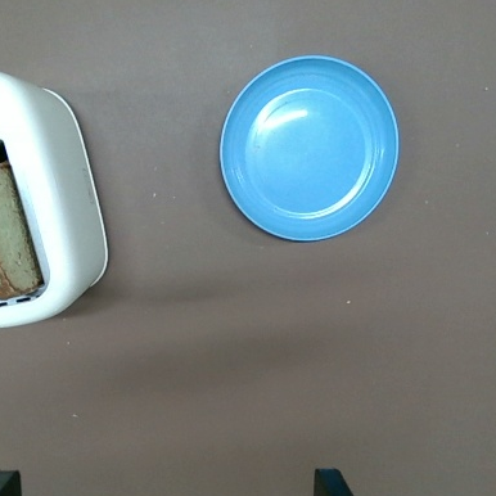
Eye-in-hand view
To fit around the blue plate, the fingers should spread 19.5 cm.
